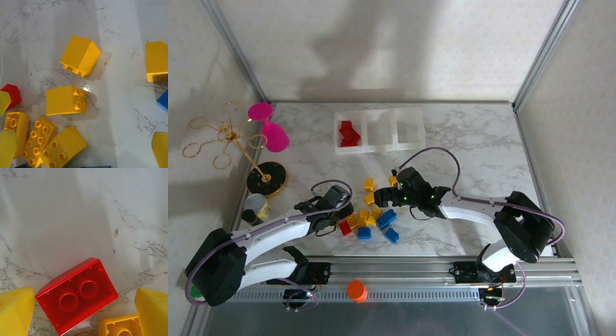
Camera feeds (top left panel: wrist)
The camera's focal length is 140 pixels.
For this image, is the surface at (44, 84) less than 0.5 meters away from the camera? Yes.
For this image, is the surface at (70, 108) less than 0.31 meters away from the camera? Yes.
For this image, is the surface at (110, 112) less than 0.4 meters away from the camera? Yes.
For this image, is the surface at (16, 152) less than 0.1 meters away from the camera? No.
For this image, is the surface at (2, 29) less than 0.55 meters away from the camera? Yes.
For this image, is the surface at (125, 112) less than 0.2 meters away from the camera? Yes.
